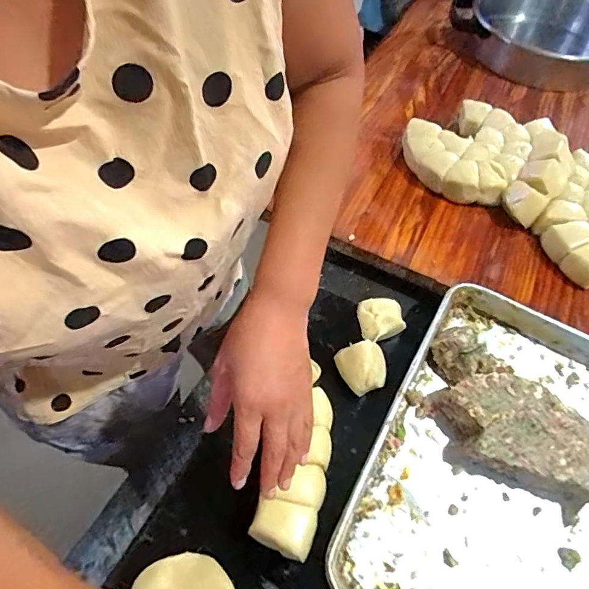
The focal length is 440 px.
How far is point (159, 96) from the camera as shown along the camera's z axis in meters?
0.233

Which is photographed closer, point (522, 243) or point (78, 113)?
point (78, 113)

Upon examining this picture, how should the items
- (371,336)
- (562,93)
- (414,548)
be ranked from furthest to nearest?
(562,93) → (371,336) → (414,548)

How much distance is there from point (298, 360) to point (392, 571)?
255mm

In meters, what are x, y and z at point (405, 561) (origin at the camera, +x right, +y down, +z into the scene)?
(0.114, 0.274, 0.449)

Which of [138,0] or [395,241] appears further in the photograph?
[395,241]

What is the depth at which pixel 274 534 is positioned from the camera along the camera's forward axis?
430 millimetres

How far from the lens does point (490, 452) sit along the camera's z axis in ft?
1.528

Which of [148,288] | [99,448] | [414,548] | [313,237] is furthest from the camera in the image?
[99,448]

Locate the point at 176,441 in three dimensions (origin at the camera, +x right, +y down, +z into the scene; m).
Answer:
(-0.141, 0.176, 0.538)

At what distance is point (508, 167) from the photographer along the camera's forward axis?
25.96 inches

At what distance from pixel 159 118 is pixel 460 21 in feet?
3.189

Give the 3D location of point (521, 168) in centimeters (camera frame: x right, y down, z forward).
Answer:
(35.1, -19.5, 65.5)

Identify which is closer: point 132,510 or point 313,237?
point 313,237

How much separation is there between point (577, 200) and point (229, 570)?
0.672 meters

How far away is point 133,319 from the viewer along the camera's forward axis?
0.304 meters

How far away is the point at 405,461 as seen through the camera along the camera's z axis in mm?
498

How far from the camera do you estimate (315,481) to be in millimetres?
469

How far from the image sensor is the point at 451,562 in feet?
1.475

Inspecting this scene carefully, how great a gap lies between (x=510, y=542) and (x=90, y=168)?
52.8 centimetres

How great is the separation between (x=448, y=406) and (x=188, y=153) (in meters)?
0.414

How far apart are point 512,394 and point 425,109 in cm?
55.1

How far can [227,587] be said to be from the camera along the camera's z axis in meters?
0.443
